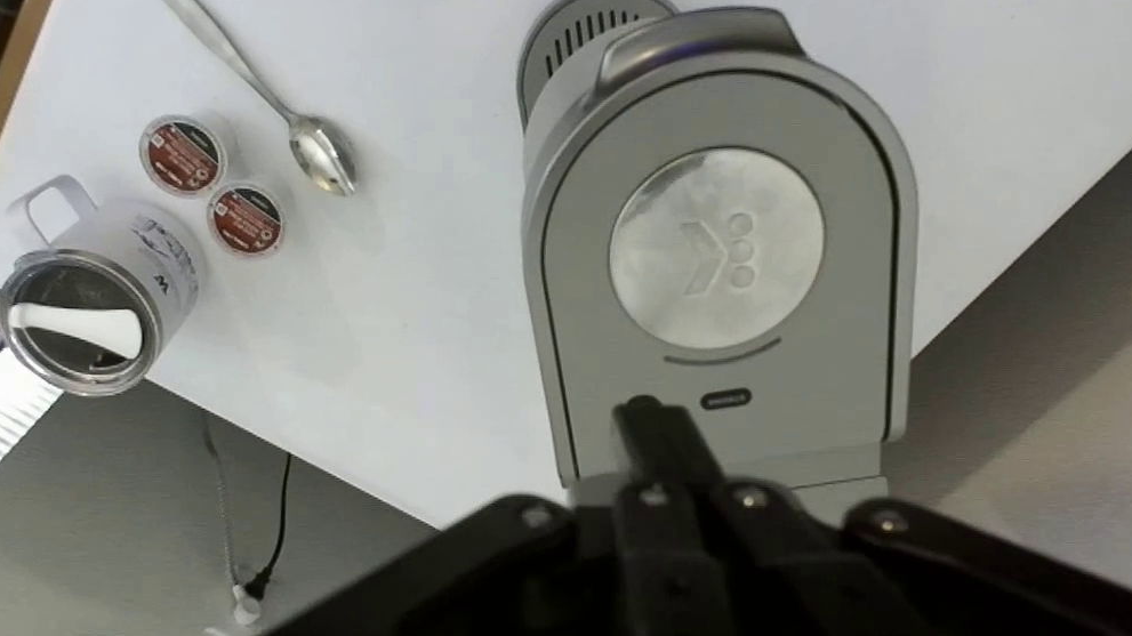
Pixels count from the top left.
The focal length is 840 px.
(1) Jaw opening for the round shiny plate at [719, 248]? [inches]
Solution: 2.4 in
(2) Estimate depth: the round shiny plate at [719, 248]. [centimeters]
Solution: 24.3 cm
